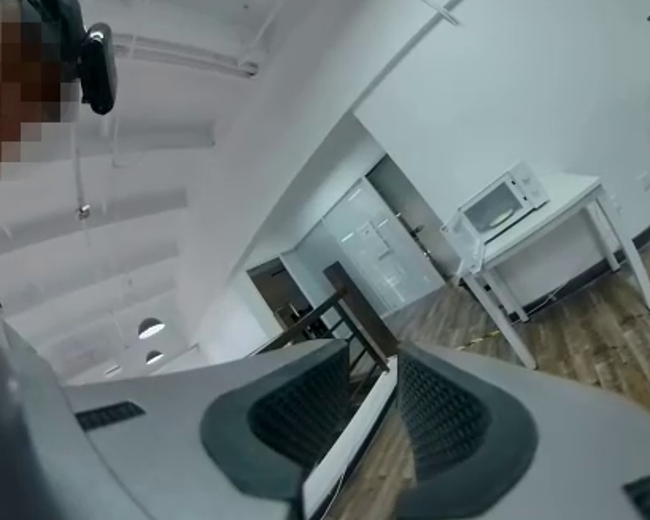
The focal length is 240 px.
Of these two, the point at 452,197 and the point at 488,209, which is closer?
the point at 488,209

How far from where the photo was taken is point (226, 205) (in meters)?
3.371

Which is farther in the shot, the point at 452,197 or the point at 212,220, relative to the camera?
the point at 212,220

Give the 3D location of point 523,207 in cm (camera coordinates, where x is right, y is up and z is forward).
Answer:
(106.6, 26.1, 101.1)

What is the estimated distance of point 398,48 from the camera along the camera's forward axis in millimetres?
1345

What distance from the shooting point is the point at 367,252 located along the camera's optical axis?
4.733 metres

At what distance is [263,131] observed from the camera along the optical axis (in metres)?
2.464

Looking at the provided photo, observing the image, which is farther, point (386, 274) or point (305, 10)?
point (386, 274)

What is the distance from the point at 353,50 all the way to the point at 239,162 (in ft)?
6.332

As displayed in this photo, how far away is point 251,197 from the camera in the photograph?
2939mm

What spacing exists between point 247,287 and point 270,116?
334.5 centimetres

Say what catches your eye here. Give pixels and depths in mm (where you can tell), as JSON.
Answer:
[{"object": "white table", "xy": [555, 220], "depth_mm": 779}, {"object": "dark railing", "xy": [331, 315]}, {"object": "microwave", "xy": [504, 204], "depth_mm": 1082}, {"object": "plain white wall", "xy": [536, 61], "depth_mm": 855}]

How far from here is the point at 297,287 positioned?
5.543 m

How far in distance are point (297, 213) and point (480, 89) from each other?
4139mm

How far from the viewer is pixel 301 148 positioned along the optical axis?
2229 millimetres

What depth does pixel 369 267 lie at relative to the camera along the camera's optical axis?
15.928 feet

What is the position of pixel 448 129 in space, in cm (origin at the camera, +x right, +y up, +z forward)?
(86.3, 92.6, 141.0)

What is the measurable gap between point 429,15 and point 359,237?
3.857 meters
